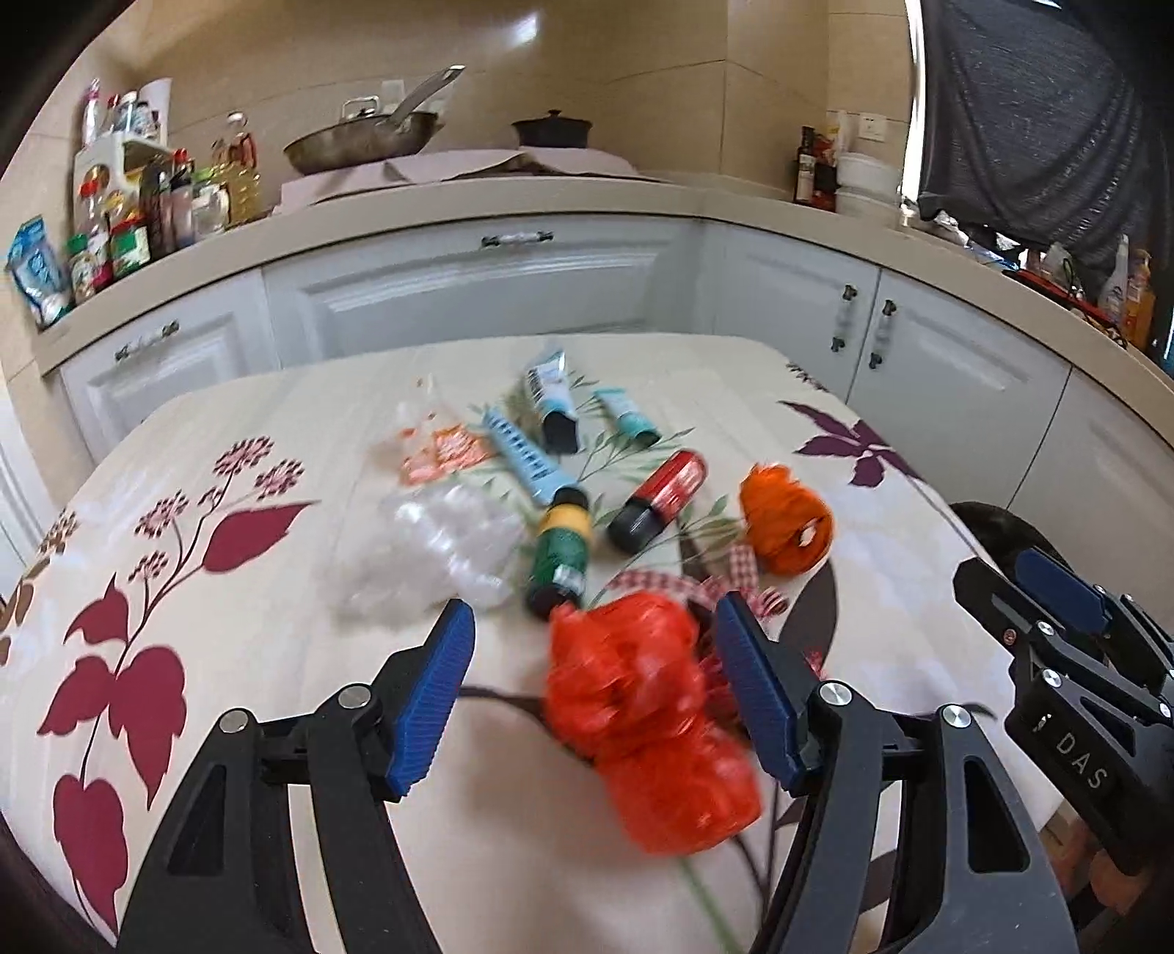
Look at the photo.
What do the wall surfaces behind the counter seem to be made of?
They seem to be covered in smooth beige tiles.
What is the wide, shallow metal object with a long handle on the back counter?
A frying pan or wok
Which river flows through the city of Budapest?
The Danube
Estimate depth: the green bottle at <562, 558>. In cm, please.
The green bottle at <562, 558> sits about 18 cm away.
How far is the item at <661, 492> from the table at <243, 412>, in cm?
Estimated: 39 cm.
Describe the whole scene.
A cloth with a plant pattern covers a table in a kitchen, with crumpled plastic, tubes and small bottles scattered on it. Pale cabinets and a counter holding cookware and bottles run behind it. Black gripper arms with blue pads reach in from the bottom, and another gripper is at the right.
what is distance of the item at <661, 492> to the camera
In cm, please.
Approximately 22 cm.
